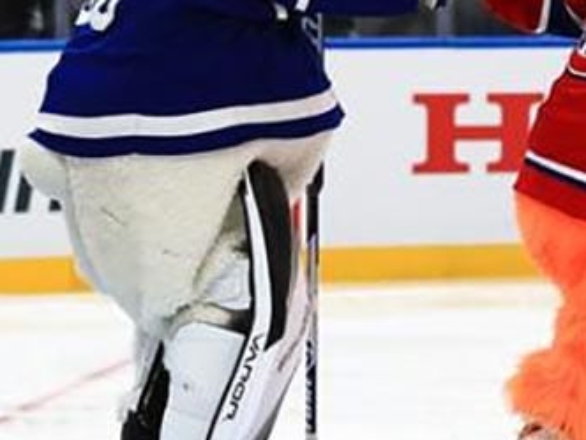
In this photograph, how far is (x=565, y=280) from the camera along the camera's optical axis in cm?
920

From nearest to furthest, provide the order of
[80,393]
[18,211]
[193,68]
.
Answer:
[193,68], [80,393], [18,211]

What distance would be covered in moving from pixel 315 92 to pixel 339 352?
537cm

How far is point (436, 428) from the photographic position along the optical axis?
12.0 meters

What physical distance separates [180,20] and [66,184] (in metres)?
0.39

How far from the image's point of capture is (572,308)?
9161 millimetres

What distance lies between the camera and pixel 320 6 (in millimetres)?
8961

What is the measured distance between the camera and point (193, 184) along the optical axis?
30.0 ft

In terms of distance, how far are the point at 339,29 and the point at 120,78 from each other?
926cm

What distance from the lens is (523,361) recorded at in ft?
30.6

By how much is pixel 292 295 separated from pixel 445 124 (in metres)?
8.75

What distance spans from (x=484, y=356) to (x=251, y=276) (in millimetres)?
5360

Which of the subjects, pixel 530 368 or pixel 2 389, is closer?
pixel 530 368

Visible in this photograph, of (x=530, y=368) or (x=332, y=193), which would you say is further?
(x=332, y=193)

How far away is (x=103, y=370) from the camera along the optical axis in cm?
1400

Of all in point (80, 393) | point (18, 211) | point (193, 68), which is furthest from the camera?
point (18, 211)

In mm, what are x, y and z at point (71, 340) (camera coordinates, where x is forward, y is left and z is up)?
(15182, 568, -308)

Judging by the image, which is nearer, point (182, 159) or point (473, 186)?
point (182, 159)

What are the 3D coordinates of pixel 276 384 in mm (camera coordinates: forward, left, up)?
(9278, 26, -257)

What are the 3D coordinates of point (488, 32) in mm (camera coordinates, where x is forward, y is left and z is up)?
(18593, -612, 587)

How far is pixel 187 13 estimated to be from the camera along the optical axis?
9159 millimetres

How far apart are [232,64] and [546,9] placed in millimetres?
711

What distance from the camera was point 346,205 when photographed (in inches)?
707
